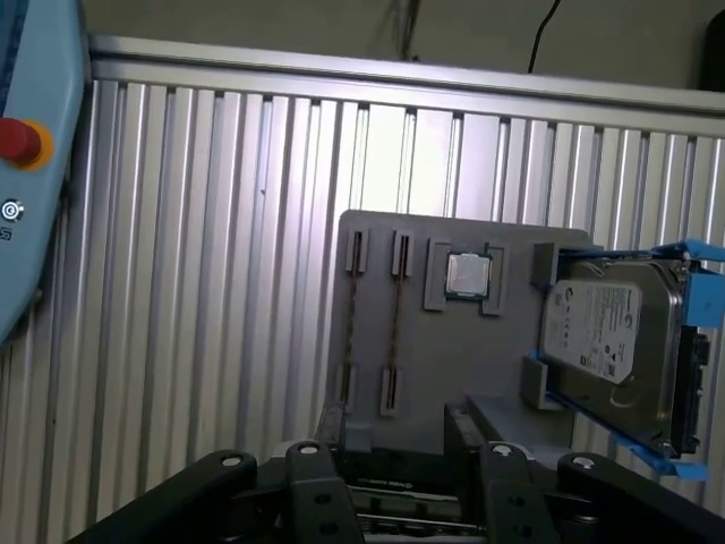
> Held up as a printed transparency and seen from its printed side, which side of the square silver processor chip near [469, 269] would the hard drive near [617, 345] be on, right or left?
right
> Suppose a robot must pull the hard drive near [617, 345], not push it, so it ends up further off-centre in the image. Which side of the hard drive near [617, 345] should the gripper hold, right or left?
right
